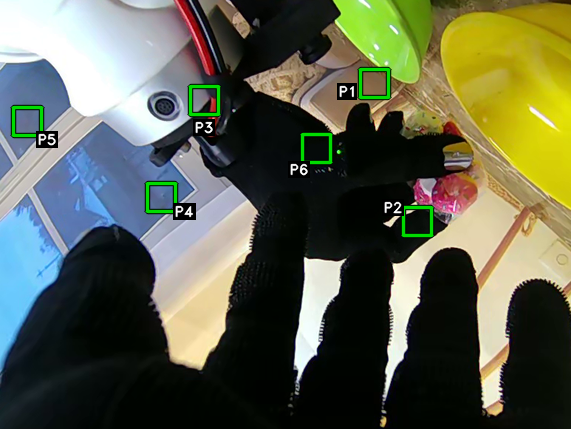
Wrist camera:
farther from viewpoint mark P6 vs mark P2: Mark P2.
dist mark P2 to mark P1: 43.6 cm.
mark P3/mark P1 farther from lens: Mark P1.
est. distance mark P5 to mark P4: 33.2 cm.
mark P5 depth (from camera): 75.1 cm.
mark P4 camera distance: 63.4 cm.
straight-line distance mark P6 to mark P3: 5.3 cm.
